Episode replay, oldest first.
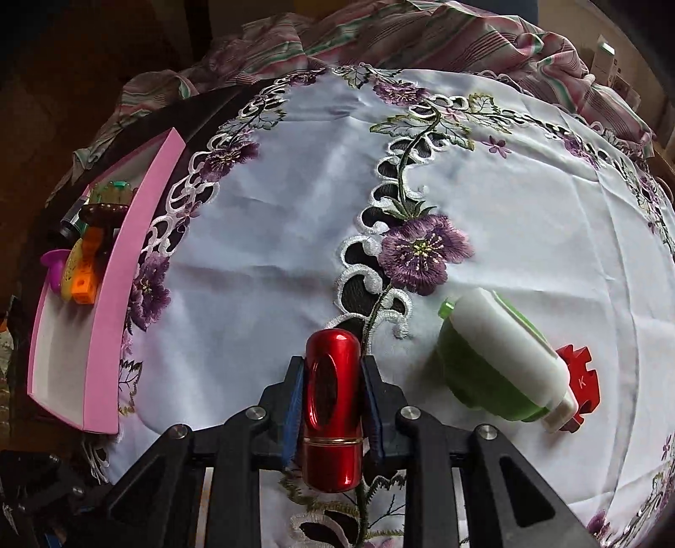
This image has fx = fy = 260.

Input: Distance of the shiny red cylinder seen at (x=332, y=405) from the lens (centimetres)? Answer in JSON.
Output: {"answer_cm": 9.8}
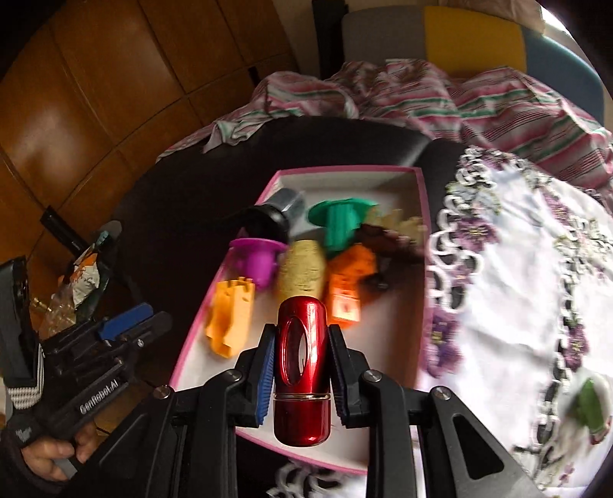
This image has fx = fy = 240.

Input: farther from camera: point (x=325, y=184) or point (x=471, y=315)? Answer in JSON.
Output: {"answer": "point (x=325, y=184)"}
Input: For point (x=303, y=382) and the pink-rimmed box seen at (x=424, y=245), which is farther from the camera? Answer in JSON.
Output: {"answer": "pink-rimmed box seen at (x=424, y=245)"}
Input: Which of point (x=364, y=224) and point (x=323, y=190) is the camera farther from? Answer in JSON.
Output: {"answer": "point (x=323, y=190)"}
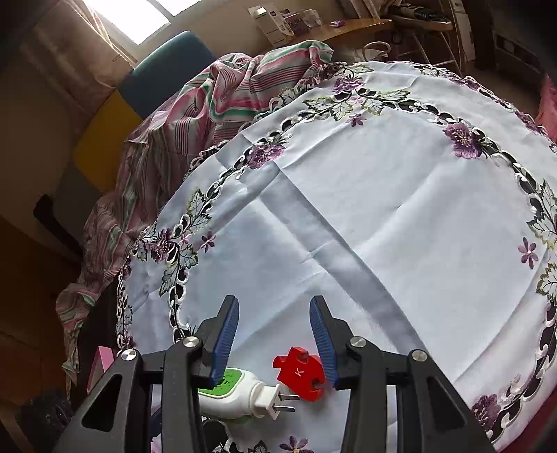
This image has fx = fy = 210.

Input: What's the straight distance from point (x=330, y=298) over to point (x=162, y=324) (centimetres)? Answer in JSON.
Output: {"answer_cm": 23.5}
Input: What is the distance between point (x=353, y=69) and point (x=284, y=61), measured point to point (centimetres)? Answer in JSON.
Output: {"answer_cm": 14.0}
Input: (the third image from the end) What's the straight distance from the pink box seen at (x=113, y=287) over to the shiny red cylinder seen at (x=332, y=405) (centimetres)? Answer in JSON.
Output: {"answer_cm": 16.8}
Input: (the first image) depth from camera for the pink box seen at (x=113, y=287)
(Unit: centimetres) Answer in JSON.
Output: {"answer_cm": 13.6}
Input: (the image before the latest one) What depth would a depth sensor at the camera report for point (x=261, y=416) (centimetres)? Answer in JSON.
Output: {"answer_cm": 6.8}
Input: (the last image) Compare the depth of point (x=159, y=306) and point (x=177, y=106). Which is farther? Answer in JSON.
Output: {"answer": "point (x=177, y=106)"}
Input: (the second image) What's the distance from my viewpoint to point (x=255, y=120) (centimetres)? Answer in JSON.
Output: {"answer_cm": 54.7}
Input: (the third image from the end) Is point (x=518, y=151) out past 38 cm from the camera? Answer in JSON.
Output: {"answer": false}
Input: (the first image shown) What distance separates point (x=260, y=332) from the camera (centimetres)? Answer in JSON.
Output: {"answer_cm": 13.6}
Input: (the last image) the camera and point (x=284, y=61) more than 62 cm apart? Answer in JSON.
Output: {"answer": false}
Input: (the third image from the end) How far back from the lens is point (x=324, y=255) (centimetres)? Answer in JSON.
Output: {"answer_cm": 15.0}
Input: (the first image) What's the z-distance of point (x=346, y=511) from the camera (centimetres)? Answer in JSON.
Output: {"answer_cm": 9.3}
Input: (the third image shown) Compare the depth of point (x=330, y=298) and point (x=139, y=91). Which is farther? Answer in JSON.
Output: {"answer": "point (x=139, y=91)"}
